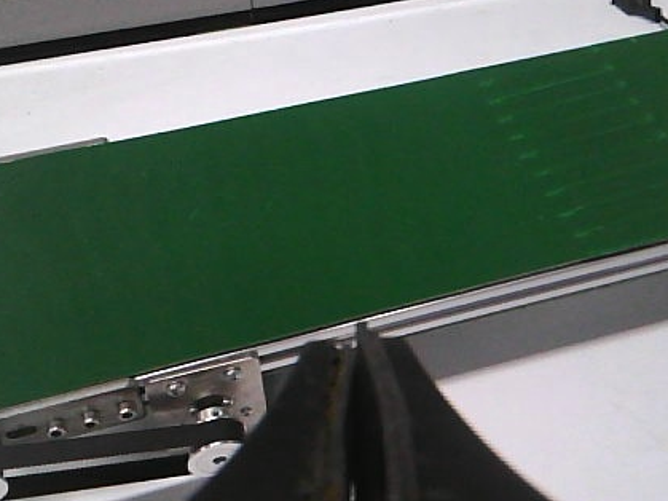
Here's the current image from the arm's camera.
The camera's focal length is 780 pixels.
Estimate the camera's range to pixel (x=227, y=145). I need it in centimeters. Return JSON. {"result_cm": 43.0}
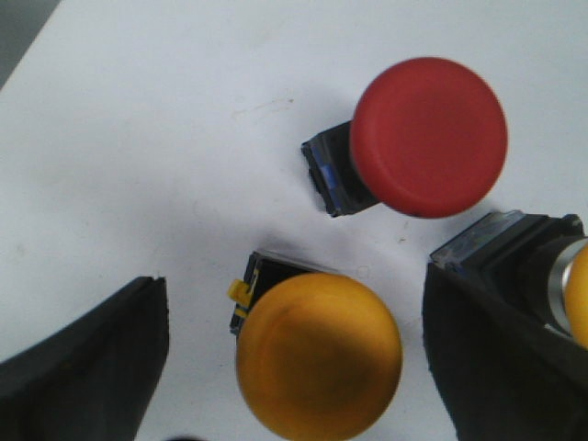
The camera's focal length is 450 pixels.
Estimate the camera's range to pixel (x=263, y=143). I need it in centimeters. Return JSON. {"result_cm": 17.9}
